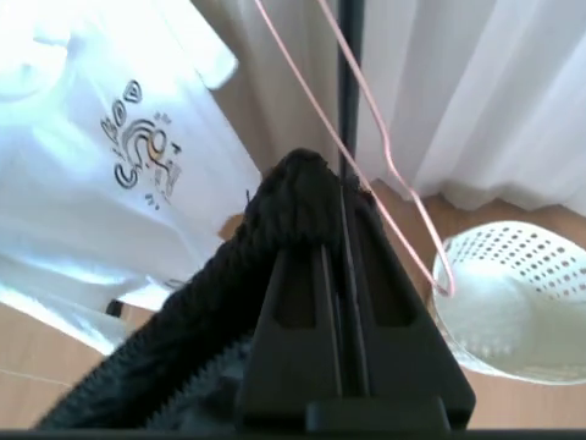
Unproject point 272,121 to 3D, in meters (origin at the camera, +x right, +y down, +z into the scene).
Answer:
(-0.053, -0.266, 1.077)

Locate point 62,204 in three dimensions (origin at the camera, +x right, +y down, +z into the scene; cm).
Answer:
(-29.1, -1.9, 50.4)

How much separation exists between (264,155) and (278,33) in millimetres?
496

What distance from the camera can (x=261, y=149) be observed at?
4.096 ft

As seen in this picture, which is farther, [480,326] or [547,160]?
[480,326]

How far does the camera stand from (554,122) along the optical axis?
2.924ft

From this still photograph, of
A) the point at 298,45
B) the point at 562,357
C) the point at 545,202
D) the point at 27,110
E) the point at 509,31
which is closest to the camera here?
the point at 27,110

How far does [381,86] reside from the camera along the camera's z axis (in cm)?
93.9

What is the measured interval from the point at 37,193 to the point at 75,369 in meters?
1.018

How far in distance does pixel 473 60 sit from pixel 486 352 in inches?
33.07

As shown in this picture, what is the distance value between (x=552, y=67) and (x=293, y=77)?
0.538 m

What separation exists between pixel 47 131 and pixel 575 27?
82.8cm

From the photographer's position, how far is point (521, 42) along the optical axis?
0.729 metres

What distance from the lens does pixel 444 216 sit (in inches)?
53.05

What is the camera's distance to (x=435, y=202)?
1.370 metres

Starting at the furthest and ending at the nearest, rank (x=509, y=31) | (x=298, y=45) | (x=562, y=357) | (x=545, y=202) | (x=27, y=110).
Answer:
1. (x=545, y=202)
2. (x=562, y=357)
3. (x=298, y=45)
4. (x=509, y=31)
5. (x=27, y=110)

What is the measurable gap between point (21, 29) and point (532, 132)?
100.3cm

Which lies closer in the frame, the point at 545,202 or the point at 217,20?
the point at 217,20

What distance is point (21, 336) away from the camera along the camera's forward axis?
4.331ft

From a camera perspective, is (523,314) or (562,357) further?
(523,314)

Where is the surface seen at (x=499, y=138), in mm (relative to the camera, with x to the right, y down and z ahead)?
(522, -204, 983)

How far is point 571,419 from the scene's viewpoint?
1084 mm

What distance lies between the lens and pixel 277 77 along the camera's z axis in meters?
0.933
